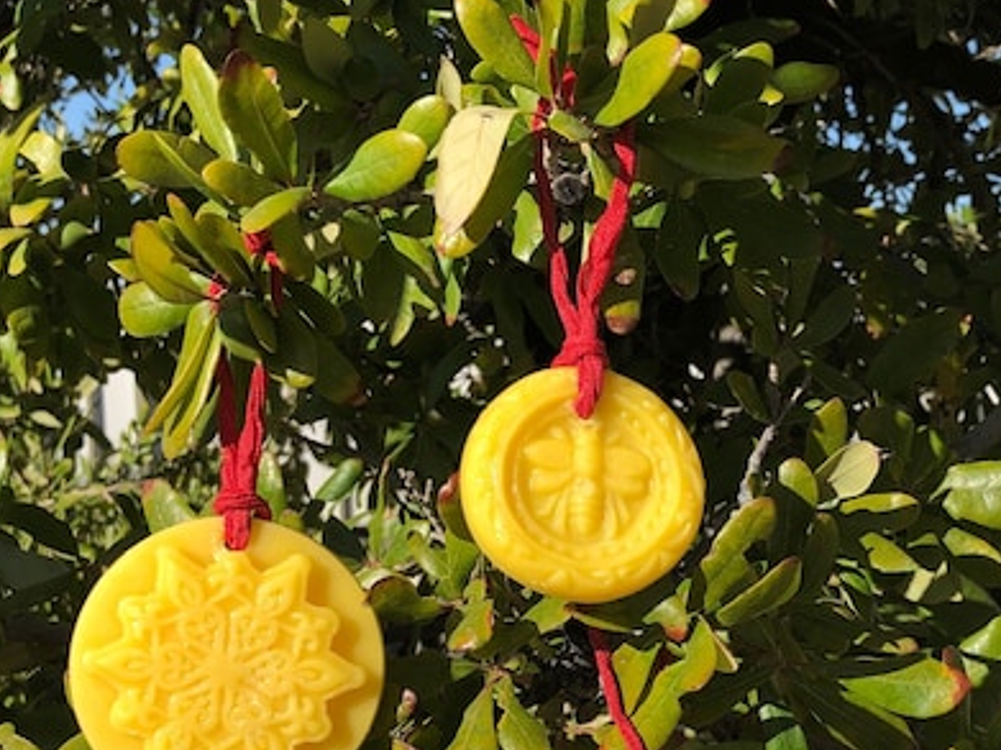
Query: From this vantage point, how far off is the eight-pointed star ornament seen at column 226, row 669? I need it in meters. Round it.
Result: The camera is 0.52 m from the eight-pointed star ornament seen at column 226, row 669.
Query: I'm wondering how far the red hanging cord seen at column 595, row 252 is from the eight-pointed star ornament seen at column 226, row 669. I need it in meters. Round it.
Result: Estimated: 0.12 m.
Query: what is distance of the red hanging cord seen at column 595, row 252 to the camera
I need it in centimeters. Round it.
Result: Maybe 52 cm.
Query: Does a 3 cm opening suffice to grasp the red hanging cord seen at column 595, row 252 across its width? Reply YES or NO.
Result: YES
